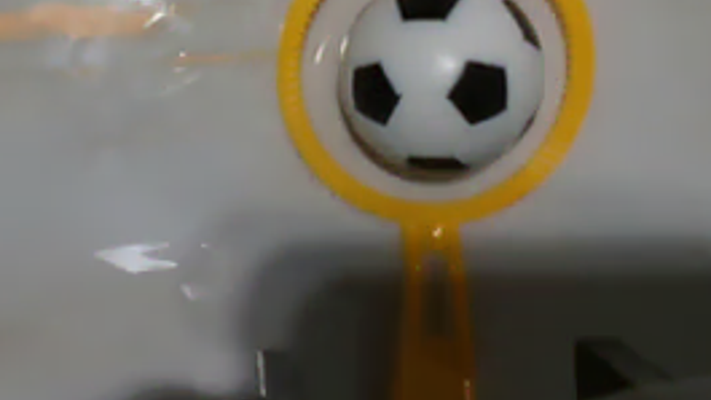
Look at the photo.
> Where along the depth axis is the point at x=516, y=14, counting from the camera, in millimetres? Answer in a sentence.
The depth at the point at x=516, y=14 is 208 mm.
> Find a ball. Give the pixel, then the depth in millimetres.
x=438, y=76, 198 mm
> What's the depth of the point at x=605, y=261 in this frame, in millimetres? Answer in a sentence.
The depth of the point at x=605, y=261 is 240 mm.
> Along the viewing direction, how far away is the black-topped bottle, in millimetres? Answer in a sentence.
There isn't a black-topped bottle in this view.
